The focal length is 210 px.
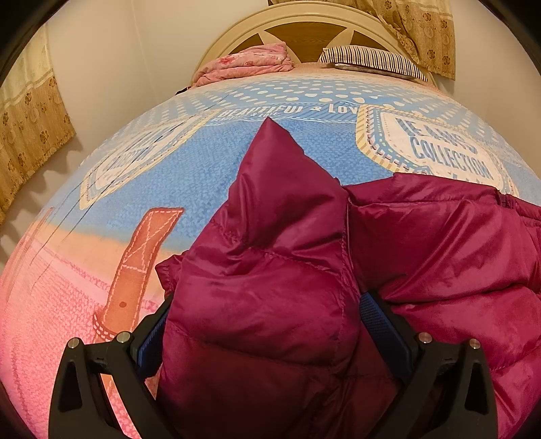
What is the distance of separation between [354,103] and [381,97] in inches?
4.49

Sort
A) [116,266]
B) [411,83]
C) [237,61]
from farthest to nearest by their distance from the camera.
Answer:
[237,61]
[411,83]
[116,266]

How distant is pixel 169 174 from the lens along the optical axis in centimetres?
22.2

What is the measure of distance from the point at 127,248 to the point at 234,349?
147 mm

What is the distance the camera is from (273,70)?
31.76 inches

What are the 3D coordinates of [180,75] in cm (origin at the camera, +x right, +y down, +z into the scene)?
(-74.9, -130.9, 127.4)

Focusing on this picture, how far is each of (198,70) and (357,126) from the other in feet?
3.701

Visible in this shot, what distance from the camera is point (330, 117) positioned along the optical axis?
27.6 cm

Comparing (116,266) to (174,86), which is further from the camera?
(174,86)

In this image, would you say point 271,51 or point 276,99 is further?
point 271,51

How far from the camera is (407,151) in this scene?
0.633 ft

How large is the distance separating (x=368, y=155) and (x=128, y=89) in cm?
194.6

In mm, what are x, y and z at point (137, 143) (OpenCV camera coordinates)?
(-278, -185, 347)

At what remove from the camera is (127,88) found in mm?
1131

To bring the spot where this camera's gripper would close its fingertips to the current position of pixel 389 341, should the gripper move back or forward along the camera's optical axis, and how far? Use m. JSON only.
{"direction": "back", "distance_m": 0.063}

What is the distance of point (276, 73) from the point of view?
76.2cm

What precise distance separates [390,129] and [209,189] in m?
0.254

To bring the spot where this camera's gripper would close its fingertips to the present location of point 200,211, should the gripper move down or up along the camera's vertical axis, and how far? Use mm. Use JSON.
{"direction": "up", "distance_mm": 52}

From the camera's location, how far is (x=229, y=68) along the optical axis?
83.1cm

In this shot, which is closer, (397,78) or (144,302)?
(144,302)

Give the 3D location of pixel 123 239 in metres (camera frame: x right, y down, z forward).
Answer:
(-0.140, 0.007, 0.166)

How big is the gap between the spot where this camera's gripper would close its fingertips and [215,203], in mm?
85

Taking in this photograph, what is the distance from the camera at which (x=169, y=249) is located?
0.486 feet

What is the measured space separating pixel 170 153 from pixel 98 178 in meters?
0.178

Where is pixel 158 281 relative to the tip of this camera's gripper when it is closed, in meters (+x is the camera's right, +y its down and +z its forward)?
(-0.080, 0.001, 0.002)

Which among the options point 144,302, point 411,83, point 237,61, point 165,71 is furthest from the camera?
point 165,71

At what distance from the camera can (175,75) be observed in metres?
1.278
